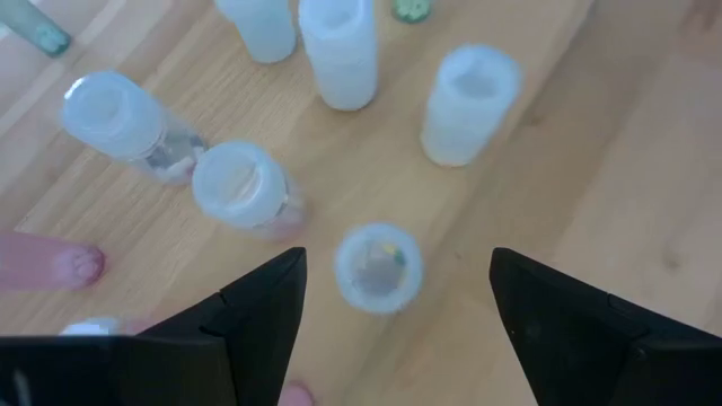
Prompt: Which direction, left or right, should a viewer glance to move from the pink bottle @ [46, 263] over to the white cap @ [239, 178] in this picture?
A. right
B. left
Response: A

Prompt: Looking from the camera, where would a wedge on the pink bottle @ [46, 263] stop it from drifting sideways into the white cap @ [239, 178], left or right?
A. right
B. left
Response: A

